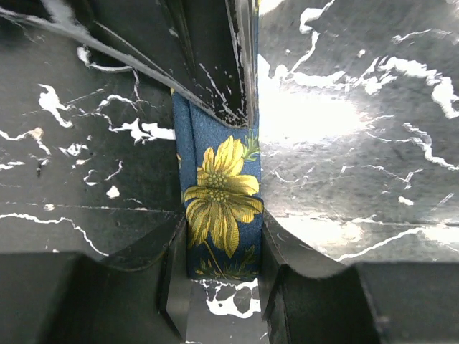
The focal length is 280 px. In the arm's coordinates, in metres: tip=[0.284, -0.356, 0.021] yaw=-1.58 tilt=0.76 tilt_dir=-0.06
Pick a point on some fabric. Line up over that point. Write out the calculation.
Fabric: pixel (217, 154)
Going straight down, the gripper lands at: (226, 210)
Error right in the image ~ -0.005 m
Error up in the image ~ 0.031 m
Image right, in the arm's axes = (cos(yaw), sin(yaw)) = (cos(-1.58), sin(-1.58)) = (-0.009, -1.000)
Image up, in the arm's axes = (-sin(yaw), cos(yaw)) = (1.000, -0.009)
Move = error right * image right + error up * image up = -0.005 * (-0.009, -1.000) + 0.031 * (1.000, -0.009) = (0.031, 0.005) m
Goal = tip + move = (0.284, -0.356) + (0.031, 0.005) = (0.315, -0.351) m
Distance to move = sqrt(0.031**2 + 0.005**2) = 0.031 m
Lined up to begin with (within 0.02 m)? 0.031 >= 0.02, so no
